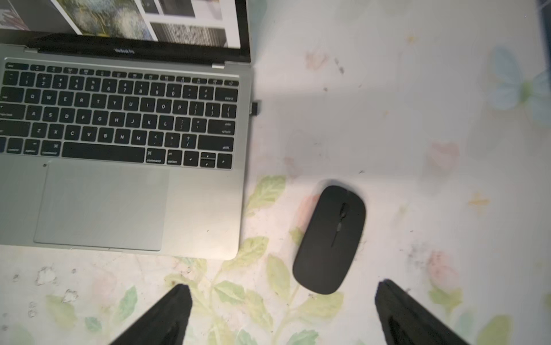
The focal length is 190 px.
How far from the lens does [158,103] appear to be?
0.769 feet

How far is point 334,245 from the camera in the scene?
0.211 metres

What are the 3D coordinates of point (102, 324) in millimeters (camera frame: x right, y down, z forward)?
(-195, 151, 215)

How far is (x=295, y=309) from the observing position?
0.722 ft

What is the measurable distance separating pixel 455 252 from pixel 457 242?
11 millimetres

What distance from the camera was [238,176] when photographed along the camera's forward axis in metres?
0.226

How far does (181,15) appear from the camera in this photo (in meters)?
0.198

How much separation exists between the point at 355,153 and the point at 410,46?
0.516 feet

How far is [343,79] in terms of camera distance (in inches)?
9.80

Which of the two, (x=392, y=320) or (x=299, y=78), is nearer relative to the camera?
(x=392, y=320)

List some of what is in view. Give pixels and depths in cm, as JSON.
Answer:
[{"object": "wireless mouse receiver", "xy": [255, 108], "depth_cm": 23.8}, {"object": "black mouse", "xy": [329, 239], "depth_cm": 21.2}]

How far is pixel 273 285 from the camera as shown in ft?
0.730

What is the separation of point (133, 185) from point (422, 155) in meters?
0.350

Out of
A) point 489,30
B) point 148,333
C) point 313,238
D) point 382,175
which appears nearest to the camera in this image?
point 148,333

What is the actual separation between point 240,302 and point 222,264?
0.044 metres

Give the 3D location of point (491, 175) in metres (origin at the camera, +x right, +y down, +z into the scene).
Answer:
(0.264, -0.004, 0.239)

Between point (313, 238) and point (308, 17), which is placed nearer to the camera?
point (313, 238)

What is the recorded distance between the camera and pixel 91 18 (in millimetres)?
203
